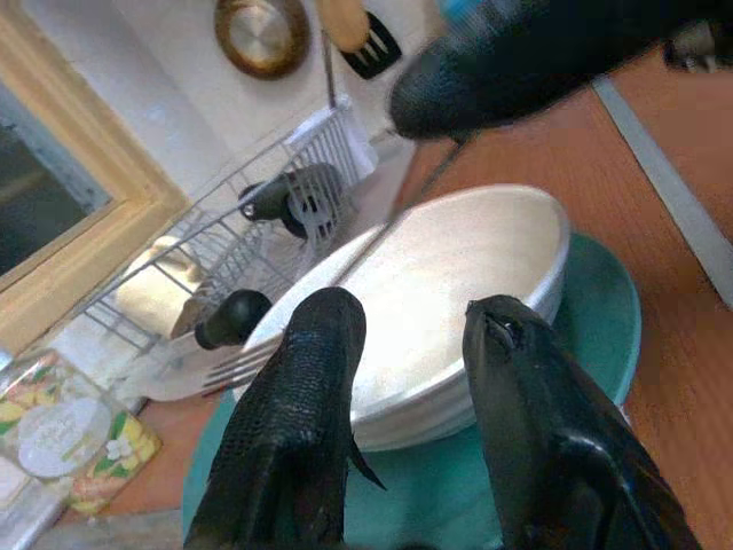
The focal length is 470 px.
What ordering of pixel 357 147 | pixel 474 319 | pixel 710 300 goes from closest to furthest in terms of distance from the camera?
pixel 474 319 → pixel 710 300 → pixel 357 147

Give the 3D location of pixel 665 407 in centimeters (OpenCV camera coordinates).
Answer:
(11.0, 4.9, 17.0)

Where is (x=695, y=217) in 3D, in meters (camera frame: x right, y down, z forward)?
(0.169, -0.030, 0.238)

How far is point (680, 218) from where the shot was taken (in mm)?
243

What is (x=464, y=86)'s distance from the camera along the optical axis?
0.103 meters

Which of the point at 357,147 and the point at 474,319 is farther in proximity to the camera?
the point at 357,147

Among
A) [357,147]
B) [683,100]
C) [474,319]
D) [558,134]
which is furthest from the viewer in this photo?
[357,147]

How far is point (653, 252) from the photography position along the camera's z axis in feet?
0.773

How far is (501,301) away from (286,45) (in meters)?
0.701

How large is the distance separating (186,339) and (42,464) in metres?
0.150

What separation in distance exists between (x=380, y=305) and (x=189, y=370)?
240 mm

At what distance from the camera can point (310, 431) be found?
0.059 metres

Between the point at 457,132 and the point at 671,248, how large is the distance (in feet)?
0.584

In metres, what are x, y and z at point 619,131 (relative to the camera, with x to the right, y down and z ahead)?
(0.196, -0.113, 0.361)

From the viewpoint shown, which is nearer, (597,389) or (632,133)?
(597,389)

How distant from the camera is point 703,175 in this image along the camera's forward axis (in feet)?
0.853

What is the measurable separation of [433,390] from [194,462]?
0.573ft

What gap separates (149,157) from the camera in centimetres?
67.9

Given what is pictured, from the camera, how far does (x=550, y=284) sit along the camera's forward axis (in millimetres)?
153

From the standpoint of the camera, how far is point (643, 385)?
0.597 ft

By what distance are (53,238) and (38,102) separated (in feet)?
0.615

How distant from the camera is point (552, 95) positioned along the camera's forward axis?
0.103 m
